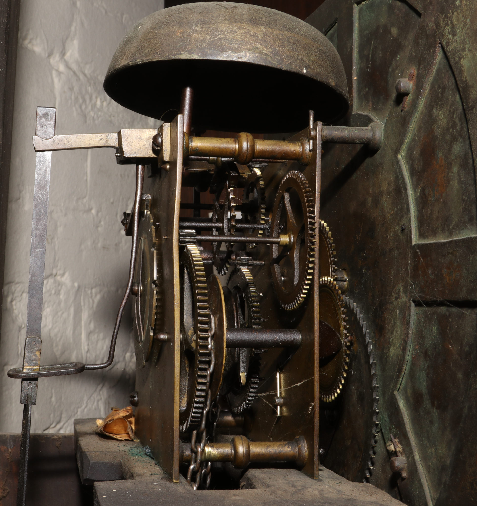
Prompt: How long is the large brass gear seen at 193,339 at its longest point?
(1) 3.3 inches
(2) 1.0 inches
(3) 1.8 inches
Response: 1

